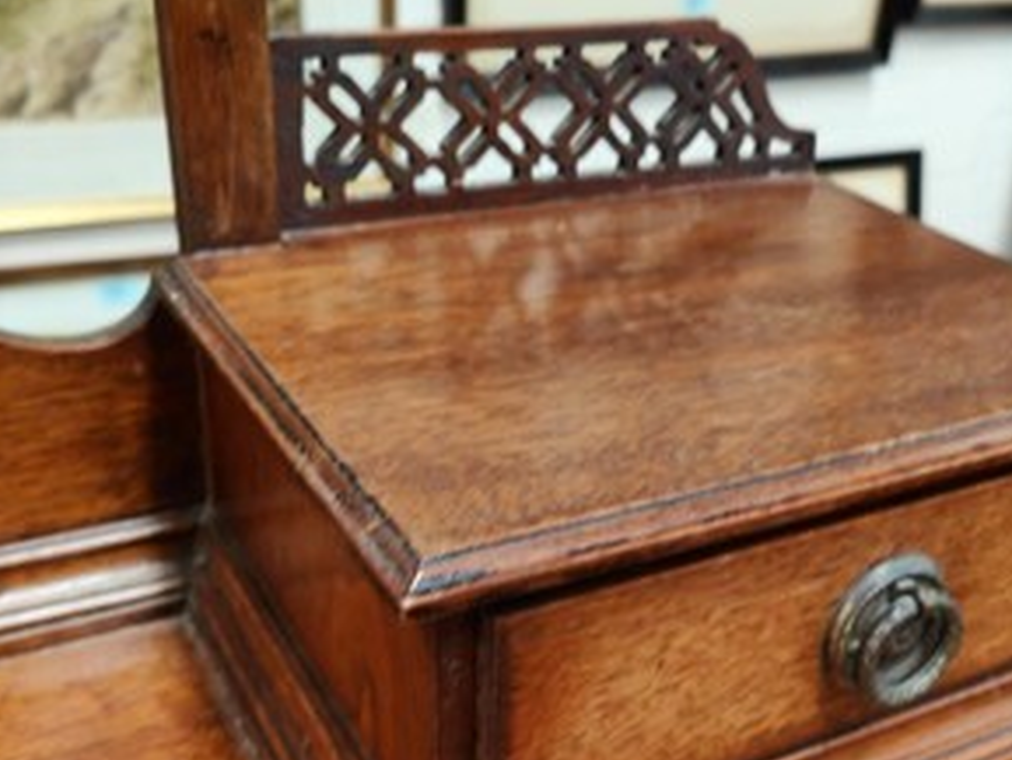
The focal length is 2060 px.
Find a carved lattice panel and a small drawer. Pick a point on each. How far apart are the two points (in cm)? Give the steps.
Carved lattice panel: at (513, 120), depth ≈ 70.5 cm
Small drawer: at (772, 639), depth ≈ 59.5 cm
Gap across the image ≈ 18.7 cm
Depth gap = 70.5 - 59.5 = 11.0 cm
Distance = sqrt(gap across the image^2 + depth gap^2) = sqrt(18.7^2 + 11.0^2) = 21.7 cm
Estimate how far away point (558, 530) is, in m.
0.528
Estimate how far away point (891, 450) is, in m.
0.578
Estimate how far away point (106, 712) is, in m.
0.666
